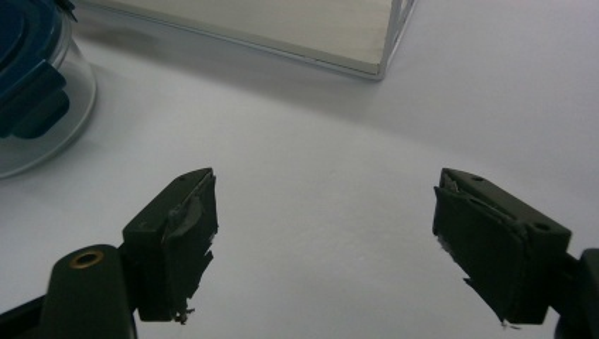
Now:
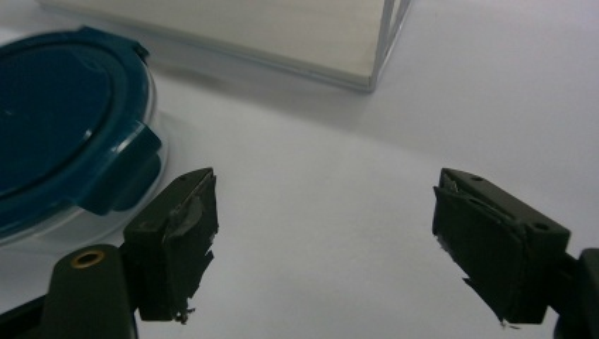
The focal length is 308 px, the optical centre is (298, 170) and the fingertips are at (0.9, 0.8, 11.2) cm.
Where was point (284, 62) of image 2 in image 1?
[288, 50]
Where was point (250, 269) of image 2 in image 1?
[250, 266]
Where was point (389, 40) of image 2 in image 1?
[399, 26]
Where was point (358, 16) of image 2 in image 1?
[366, 0]
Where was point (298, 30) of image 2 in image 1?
[303, 15]
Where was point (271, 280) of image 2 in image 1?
[272, 278]
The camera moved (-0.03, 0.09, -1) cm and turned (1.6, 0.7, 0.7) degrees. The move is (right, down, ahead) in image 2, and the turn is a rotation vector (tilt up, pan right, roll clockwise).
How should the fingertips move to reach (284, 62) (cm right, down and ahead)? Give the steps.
In image 1: (288, 50)
Lens distortion: small
With the camera's turn undone = (288, 50) rotated by (-1.6, -0.7, -0.7) degrees = (283, 60)
Disparity in y = 60 - 62 = -2 px, too small to triangulate
Depth by eye ≈ 25.9 cm
Right of the camera = (x - centre x) · depth / focal length = (284 - 298) · 25.9 / 308 = -1.2 cm
Down from the camera = (y - centre y) · depth / focal length = (62 - 170) · 25.9 / 308 = -9.1 cm
From the fingertips = (right, down, depth) - fingertips = (-1.2, -9.1, 25.9) - (0.9, 0.8, 11.2) = (-2.1, -9.9, 14.7) cm
Is that point where the fingertips would close? no
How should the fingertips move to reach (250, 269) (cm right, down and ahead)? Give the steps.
In image 1: (250, 266)
Lens distortion: small
With the camera's turn undone = (250, 266) rotated by (-1.6, -0.7, -0.7) degrees = (247, 276)
Disparity in y = 276 - 269 = 7 px, too small to triangulate
Depth by eye ≈ 18.5 cm
Right of the camera = (x - centre x) · depth / focal length = (250 - 298) · 18.5 / 308 = -2.9 cm
Down from the camera = (y - centre y) · depth / focal length = (269 - 170) · 18.5 / 308 = 5.9 cm
From the fingertips = (right, down, depth) - fingertips = (-2.9, 5.9, 18.5) - (0.9, 0.8, 11.2) = (-3.8, 5.1, 7.3) cm
Is that point where the fingertips would close? no
